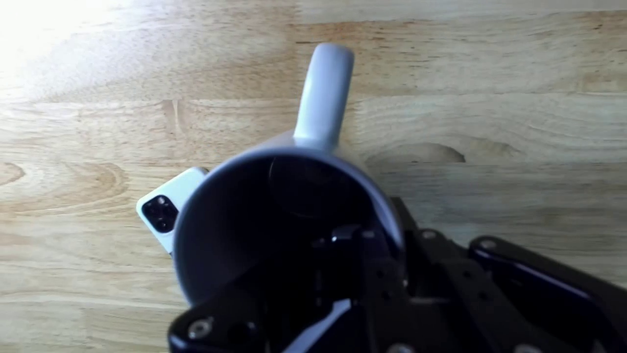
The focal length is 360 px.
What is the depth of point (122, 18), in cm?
26.6
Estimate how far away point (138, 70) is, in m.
0.28
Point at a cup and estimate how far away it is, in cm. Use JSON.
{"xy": [295, 188], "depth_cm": 24.9}
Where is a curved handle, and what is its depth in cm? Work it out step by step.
Position in the image: (327, 81)
Edges: (303, 90), (346, 99)
Apparent span = √((346 − 303)² + (99 − 90)²) = 44 px
True span ≈ 1.8 cm
Distance from the camera = focal length × true span / apparent span = 360 × 1.8 / 44 = 14.7 cm
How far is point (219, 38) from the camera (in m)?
0.26
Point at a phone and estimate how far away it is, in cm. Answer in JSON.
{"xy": [159, 205], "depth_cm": 30.3}
